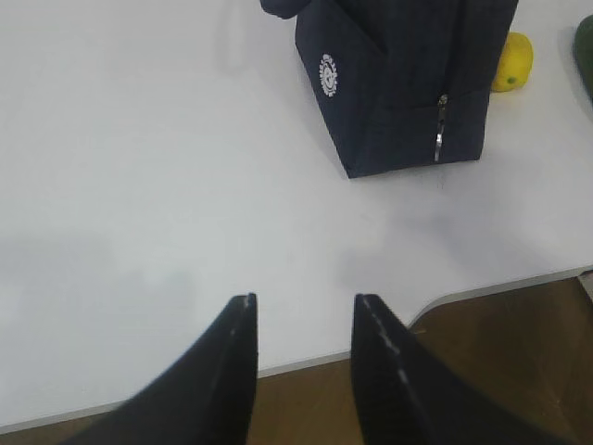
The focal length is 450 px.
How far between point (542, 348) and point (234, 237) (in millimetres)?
845

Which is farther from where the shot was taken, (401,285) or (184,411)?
(401,285)

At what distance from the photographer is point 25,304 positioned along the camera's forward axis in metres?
0.364

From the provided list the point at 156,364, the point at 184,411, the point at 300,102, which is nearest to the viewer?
the point at 184,411

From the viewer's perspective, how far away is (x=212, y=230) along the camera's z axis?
1.302ft

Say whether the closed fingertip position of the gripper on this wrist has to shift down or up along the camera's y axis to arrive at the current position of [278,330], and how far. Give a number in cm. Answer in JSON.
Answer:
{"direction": "down", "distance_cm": 5.9}

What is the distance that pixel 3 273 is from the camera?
377 mm

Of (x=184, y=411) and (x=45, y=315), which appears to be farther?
(x=45, y=315)

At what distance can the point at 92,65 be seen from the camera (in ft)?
1.672

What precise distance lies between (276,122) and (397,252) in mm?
183

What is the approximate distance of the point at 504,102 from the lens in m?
0.473

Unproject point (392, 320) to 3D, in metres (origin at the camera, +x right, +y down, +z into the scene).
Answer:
(0.021, 0.025, 0.101)

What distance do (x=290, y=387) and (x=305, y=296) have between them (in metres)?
0.068

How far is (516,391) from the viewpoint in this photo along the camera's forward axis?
0.929 metres

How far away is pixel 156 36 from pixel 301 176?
0.265 meters

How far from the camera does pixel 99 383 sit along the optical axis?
0.333 metres

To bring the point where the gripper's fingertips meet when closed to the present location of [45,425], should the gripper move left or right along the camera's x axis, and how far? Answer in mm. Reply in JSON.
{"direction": "left", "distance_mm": 180}

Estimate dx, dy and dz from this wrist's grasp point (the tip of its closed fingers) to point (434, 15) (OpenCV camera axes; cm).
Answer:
(8.7, -16.0, 17.9)

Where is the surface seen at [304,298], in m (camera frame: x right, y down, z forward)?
(0.006, 0.073, 0.362)

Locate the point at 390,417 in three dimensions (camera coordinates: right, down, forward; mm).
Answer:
(16, 37, 80)

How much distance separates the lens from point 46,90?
0.490m

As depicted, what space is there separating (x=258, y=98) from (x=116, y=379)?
0.976 ft

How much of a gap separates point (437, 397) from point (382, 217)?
333mm

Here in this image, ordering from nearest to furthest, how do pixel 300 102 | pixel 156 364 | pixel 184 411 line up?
pixel 184 411 → pixel 156 364 → pixel 300 102

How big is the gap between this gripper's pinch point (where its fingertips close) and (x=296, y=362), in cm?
23.3

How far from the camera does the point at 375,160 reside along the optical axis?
0.394 m
